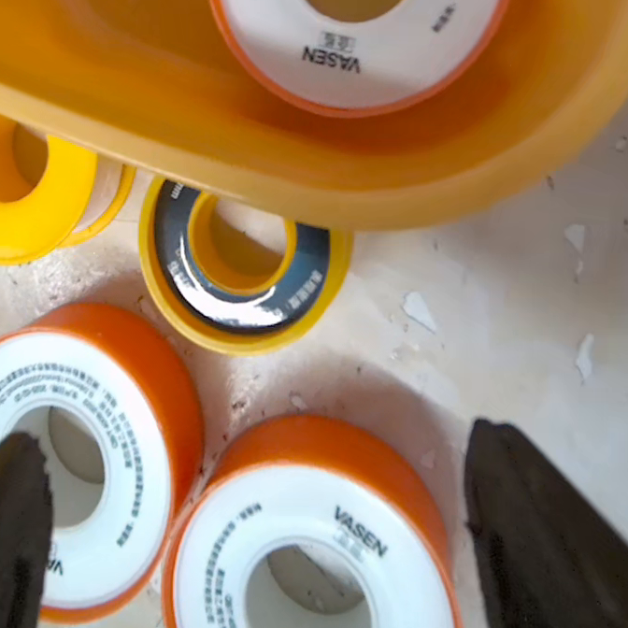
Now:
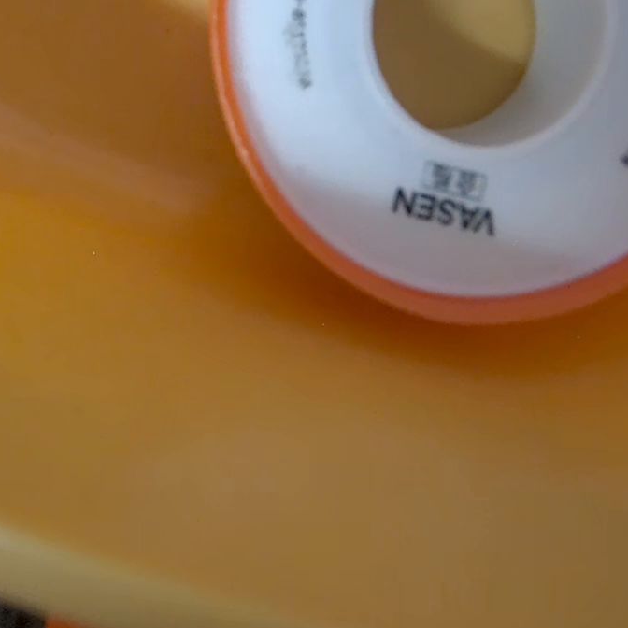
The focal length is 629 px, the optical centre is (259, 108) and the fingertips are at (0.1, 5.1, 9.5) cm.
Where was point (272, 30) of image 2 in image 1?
out of view
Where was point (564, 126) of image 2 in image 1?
[398, 9]
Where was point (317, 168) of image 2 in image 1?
[262, 37]
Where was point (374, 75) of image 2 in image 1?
out of view
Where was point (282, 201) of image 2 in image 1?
[245, 56]
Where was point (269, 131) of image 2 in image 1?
[236, 17]
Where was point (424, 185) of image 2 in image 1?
[320, 45]
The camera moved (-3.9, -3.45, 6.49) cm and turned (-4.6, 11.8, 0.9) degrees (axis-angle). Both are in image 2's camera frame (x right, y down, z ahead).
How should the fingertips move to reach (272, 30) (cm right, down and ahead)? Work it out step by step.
In image 1: out of view, so can't triangulate
Estimated depth ≈ 8.8 cm
Right of the camera = (x − centre x) × depth ÷ focal length = (272 − 259) × 8.8 ÷ 629 = 0.2 cm
Down from the camera = (y − centre y) × depth ÷ focal length = (30 − 108) × 8.8 ÷ 629 = -1.1 cm
From the fingertips = (right, down, depth) − fingertips = (0.2, -1.1, 8.8) − (0.1, 5.1, 9.5) = (0.1, -6.2, -0.7) cm
Would closing now pinch that exact spot? no
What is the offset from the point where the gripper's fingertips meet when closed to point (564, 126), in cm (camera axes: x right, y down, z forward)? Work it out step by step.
In image 1: (398, 9)
Lens distortion: small
With the camera's turn undone = (398, 9) rotated by (4.6, -11.8, -0.9) degrees = (265, -42)
Parallax in x = 265 − 564 = -299 px
Pixels from centre = 265 − 259 = 6 px
Depth = (focal length × move right − pixels from centre × move ahead) ÷ parallax = (629 × (-3.9) − 6 × 6.49) ÷ (-299) = (-2453.1 − 38.94) ÷ (-299) = -2492.04 ÷ (-299) = 8.3 cm
Right of the camera = (x − centre x) × depth ÷ focal length = (564 − 259) × 8.3 ÷ 629 = 4.0 cm
Down from the camera = (y − centre y) × depth ÷ focal length = (126 − 108) × 8.3 ÷ 629 = 0.2 cm
From the fingertips = (right, down, depth) − fingertips = (4.0, 0.2, 8.3) − (0.1, 5.1, 9.5) = (3.9, -4.9, -1.2) cm
Would closing now pinch that exact spot? no
